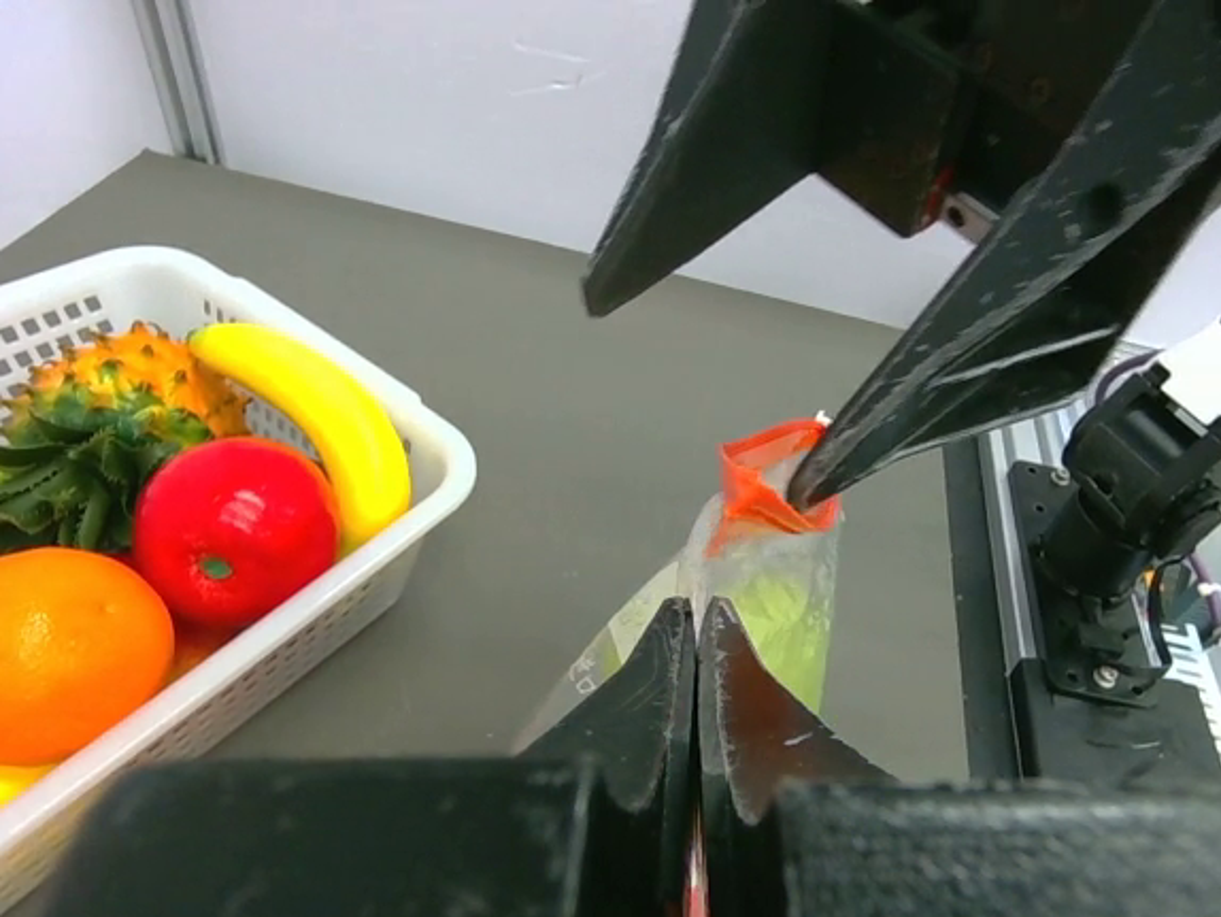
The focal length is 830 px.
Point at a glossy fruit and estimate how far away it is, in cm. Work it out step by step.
Position in the image: (88, 632)
Opposite edges: (87, 552), (87, 743)
Apparent size = 743 - 552 = 191 px
Actual size ≈ 6.8 cm
Depth = focal length × actual size / apparent size = 830 × 6.8 / 191 = 29.5 cm
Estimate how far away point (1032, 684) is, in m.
0.491
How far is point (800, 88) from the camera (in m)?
0.204
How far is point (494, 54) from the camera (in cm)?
67.1
